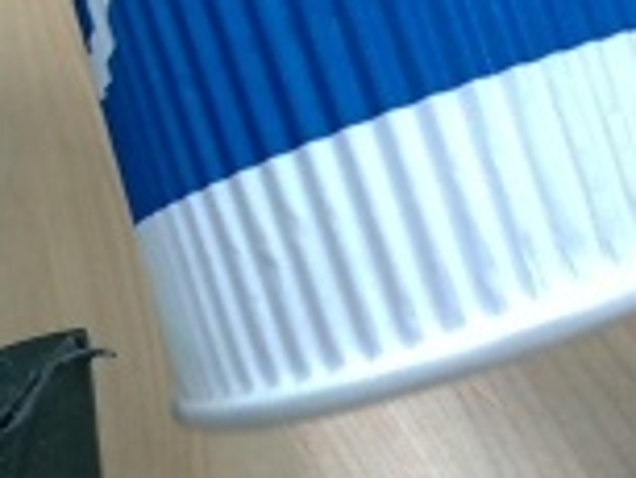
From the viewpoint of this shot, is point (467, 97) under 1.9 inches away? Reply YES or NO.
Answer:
NO
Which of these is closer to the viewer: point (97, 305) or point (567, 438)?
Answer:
point (567, 438)
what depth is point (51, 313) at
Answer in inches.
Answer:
10.6
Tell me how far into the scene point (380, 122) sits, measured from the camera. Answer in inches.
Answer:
3.1
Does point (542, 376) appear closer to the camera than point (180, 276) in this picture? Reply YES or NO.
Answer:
NO
